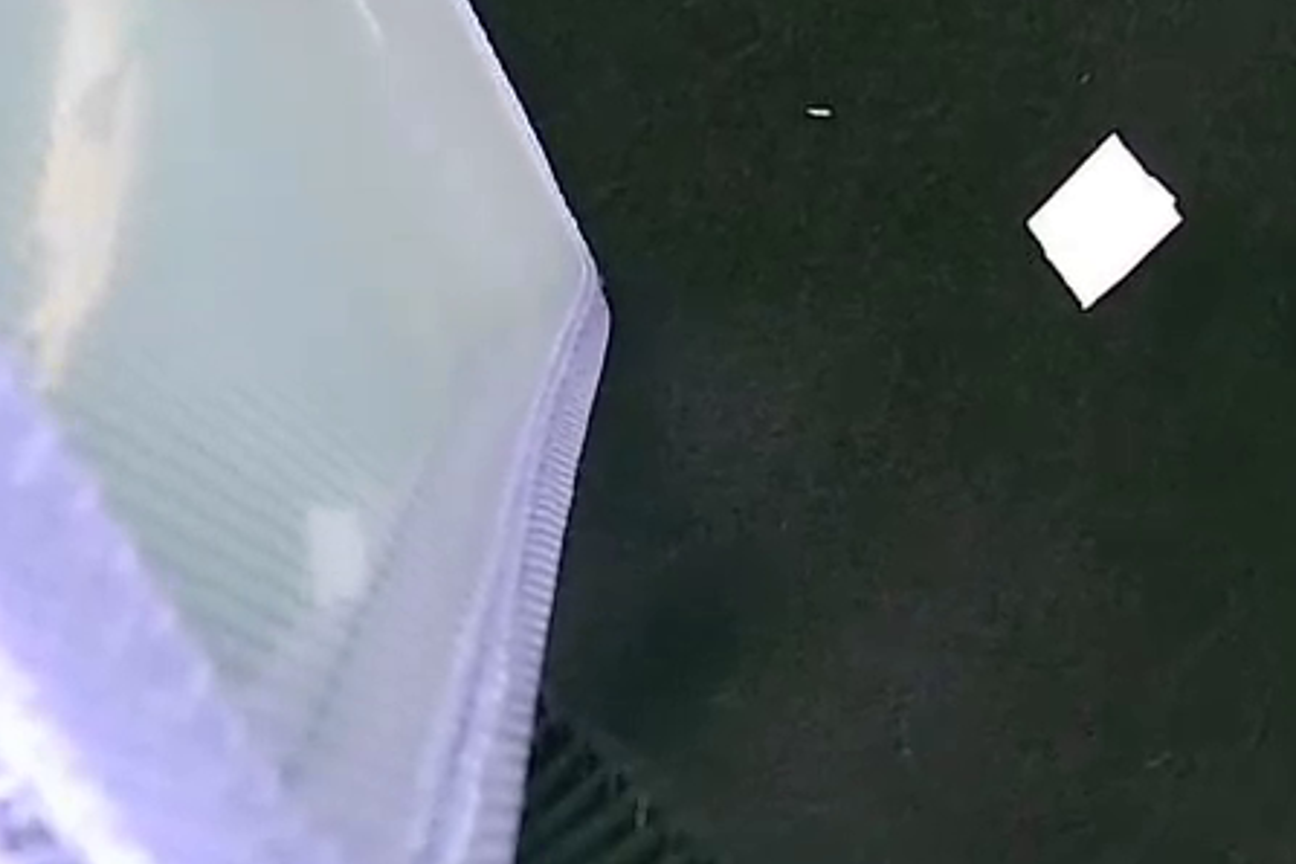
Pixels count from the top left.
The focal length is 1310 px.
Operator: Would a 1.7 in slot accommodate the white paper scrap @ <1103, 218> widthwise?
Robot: yes
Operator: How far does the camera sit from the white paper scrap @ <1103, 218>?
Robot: 9.9 in, roughly.
